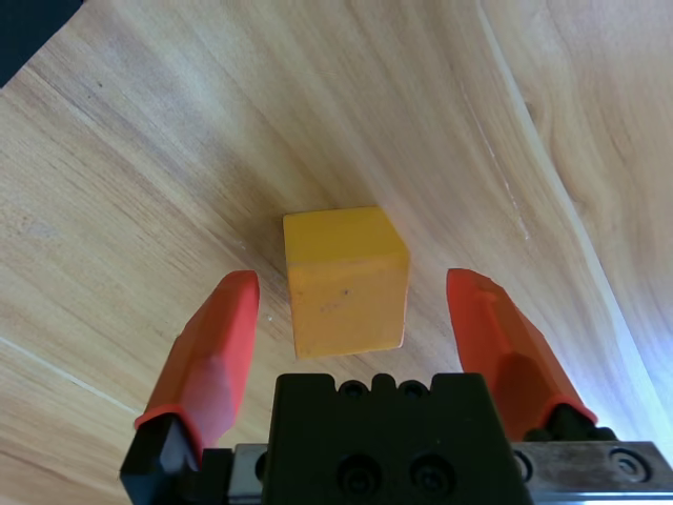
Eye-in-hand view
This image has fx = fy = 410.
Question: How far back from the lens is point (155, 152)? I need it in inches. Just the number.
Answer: 5

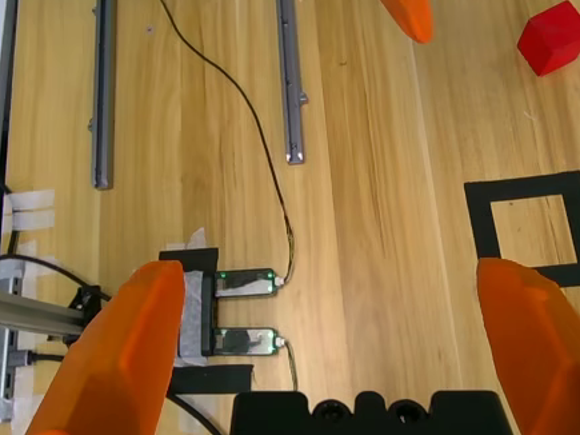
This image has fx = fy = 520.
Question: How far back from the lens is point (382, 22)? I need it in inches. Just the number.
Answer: 21

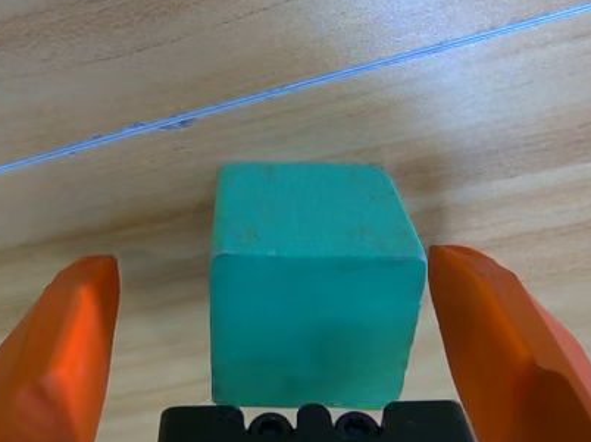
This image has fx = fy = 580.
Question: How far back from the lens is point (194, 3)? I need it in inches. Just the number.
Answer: 5

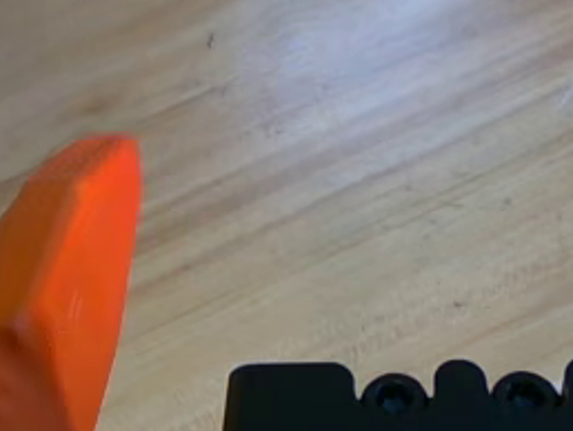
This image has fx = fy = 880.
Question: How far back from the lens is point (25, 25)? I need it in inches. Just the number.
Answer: 9

